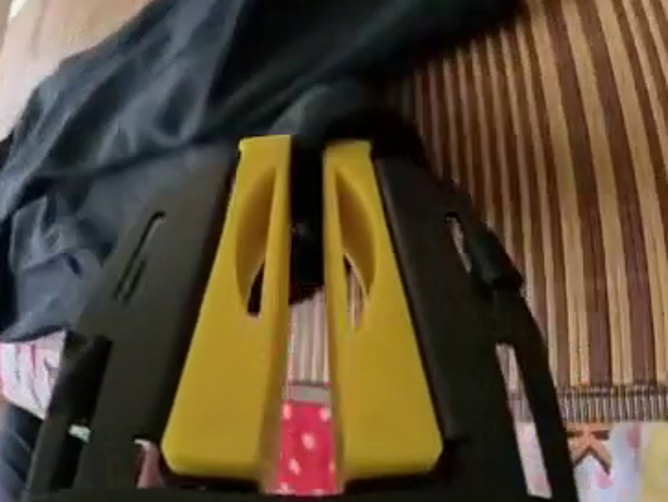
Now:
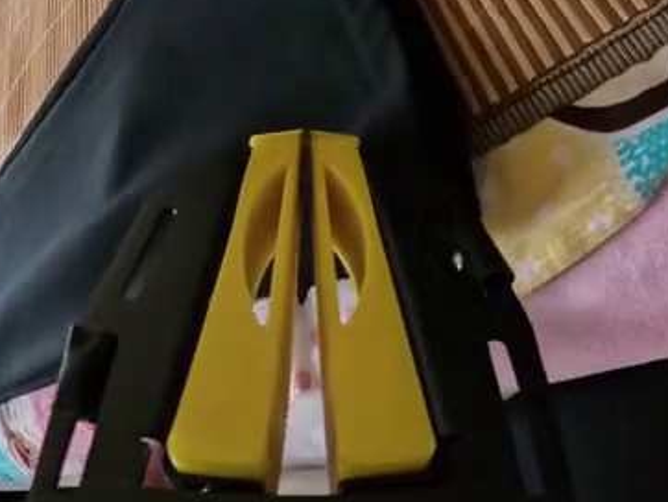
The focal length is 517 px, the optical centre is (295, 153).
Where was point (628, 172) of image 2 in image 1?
out of view
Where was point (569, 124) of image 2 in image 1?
out of view
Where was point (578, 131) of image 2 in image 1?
out of view
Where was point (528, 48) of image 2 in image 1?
out of view
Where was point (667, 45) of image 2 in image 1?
out of view
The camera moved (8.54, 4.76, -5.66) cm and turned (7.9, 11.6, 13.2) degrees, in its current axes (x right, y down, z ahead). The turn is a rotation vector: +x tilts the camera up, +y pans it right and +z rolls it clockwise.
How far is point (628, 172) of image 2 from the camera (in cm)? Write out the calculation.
Match in image 1: out of view, so can't triangulate
Estimated depth ≈ 12.8 cm
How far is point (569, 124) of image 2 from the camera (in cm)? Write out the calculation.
Match in image 1: out of view, so can't triangulate
Estimated depth ≈ 14.9 cm
